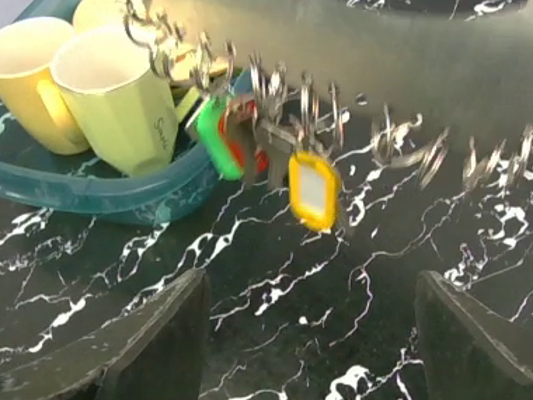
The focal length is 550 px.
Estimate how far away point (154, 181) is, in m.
0.385
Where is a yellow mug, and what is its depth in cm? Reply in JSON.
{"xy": [14, 55], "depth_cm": 45.7}
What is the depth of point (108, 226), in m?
0.470
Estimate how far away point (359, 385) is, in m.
0.377
